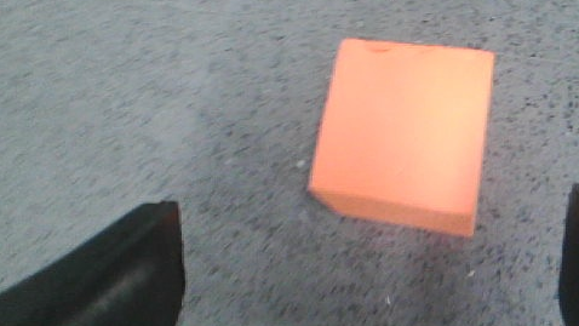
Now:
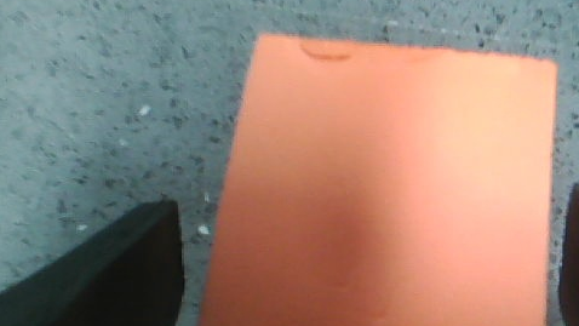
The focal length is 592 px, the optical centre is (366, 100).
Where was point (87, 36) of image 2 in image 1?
[232, 49]
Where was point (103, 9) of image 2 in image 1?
[242, 32]
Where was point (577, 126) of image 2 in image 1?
[528, 104]
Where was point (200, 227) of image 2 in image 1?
[299, 160]
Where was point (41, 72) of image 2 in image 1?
[204, 70]
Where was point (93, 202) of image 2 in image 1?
[235, 147]
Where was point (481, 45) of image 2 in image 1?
hidden
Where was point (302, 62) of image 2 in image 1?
[363, 55]
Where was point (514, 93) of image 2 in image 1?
[469, 71]
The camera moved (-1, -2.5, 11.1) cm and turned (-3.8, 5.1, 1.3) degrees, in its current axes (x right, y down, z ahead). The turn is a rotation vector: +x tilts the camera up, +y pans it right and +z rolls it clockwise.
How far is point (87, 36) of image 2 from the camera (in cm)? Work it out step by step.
In image 1: (232, 49)
Lens distortion: small
Corrected for the turn = (232, 49) rotated by (3.8, -5.1, -1.3) degrees = (172, 11)
Parallax in x = 172 - 87 = 85 px
Pixels from centre = 172 - 366 = -194 px
Depth = (focal length * move right - pixels from centre * move ahead) / parallax = (592 * (-1) - (-194) * 11.1) / 85 = (-592 - (-2153.4)) / 85 = 1561.4 / 85 = 18.4 cm
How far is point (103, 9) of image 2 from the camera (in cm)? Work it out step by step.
In image 1: (242, 32)
Lens distortion: small
Corrected for the turn = (242, 32) rotated by (3.8, -5.1, -1.3) degrees = (182, -7)
Parallax in x = 182 - 103 = 79 px
Pixels from centre = 182 - 366 = -184 px
Depth = (focal length * move right - pixels from centre * move ahead) / parallax = (592 * (-1) - (-184) * 11.1) / 79 = (-592 - (-2042.4)) / 79 = 1450.4 / 79 = 18.4 cm
